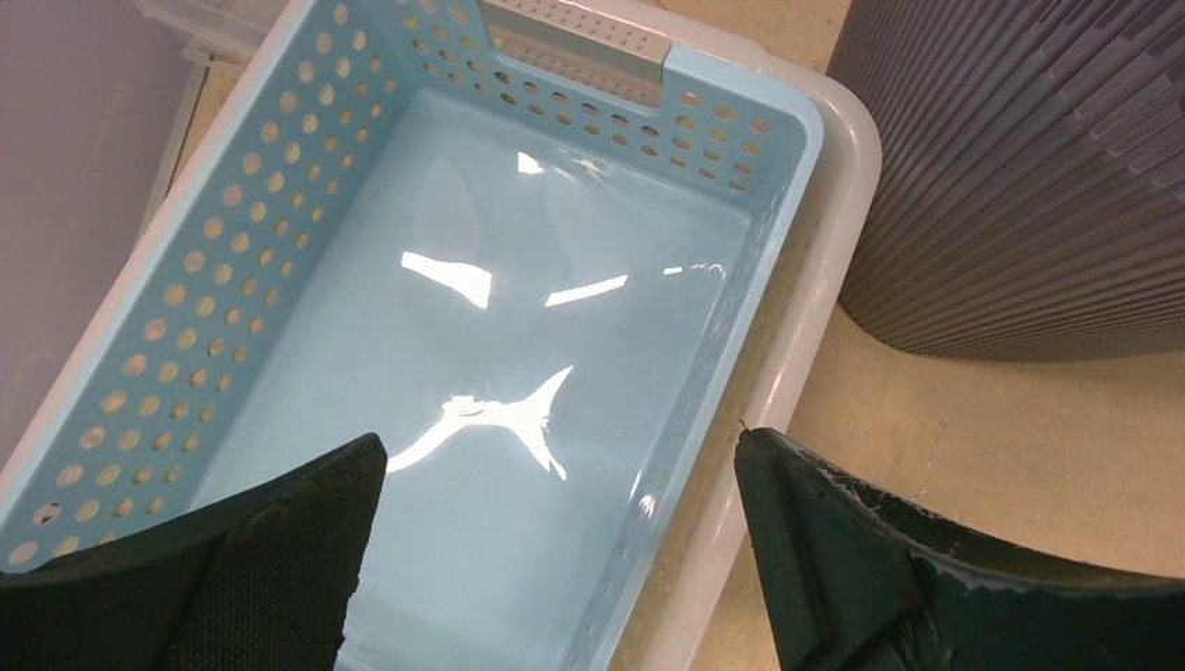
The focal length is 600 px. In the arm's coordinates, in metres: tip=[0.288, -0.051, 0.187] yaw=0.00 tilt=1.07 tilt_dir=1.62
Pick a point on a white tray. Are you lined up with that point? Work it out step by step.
White tray: at (832, 267)
Spot straight below the gripper: (608, 463)
Gap right in the image ≈ 0.089 m
Gap up in the image ≈ 0.070 m
Image right, in the arm's axes = (cos(yaw), sin(yaw)) = (cos(0.00), sin(0.00)) = (1.000, 0.000)
Image up, in the arm's axes = (-sin(yaw), cos(yaw)) = (0.000, 1.000)
Move = gap right × image right + gap up × image up = 0.089 × (1.000, 0.000) + 0.070 × (0.000, 1.000) = (0.089, 0.070) m
Target = tip + move = (0.288, -0.051) + (0.089, 0.070) = (0.377, 0.019) m
Distance to move = √(0.089² + 0.070²) = 0.113 m
Lined up (within 0.02 m)? 0.113 ≥ 0.02, so no
